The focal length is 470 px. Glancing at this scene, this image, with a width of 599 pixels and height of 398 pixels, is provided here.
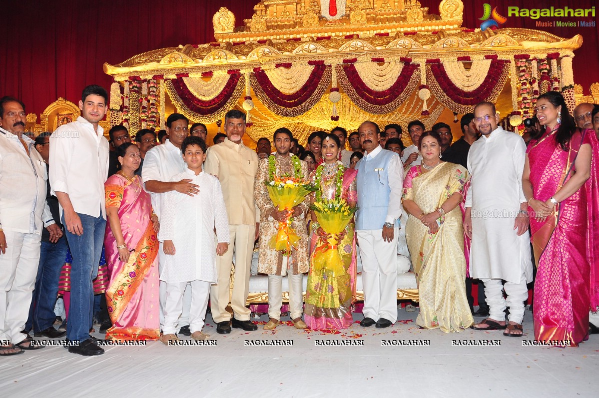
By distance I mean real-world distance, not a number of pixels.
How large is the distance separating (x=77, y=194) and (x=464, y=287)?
298 cm

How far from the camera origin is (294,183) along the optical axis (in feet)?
12.7

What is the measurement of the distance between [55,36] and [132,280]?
966cm

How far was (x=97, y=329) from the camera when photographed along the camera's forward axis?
412cm

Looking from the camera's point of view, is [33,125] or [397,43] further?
[33,125]

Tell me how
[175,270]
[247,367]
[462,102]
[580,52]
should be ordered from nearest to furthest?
[247,367] < [175,270] < [462,102] < [580,52]

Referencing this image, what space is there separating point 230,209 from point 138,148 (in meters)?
0.87

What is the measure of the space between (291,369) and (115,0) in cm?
1080

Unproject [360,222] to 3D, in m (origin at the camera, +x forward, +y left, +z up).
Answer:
(4.05, -0.52, -0.21)

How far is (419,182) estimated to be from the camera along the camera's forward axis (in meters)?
3.94

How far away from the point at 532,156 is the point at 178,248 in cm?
273

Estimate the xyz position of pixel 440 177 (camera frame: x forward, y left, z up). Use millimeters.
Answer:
(3865, -1156, 180)

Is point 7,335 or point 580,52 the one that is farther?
point 580,52

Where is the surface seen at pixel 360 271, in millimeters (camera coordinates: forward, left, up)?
(4473, -576, -690)

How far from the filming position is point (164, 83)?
28.6 ft

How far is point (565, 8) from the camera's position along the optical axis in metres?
9.66

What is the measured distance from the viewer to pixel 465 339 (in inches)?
135

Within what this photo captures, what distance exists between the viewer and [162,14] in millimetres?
10859

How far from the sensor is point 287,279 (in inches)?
167

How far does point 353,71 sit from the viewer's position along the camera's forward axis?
8.17 m

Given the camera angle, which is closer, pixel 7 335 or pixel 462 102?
pixel 7 335

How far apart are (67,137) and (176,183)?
800mm

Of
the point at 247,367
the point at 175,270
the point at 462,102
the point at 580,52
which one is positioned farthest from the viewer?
the point at 580,52
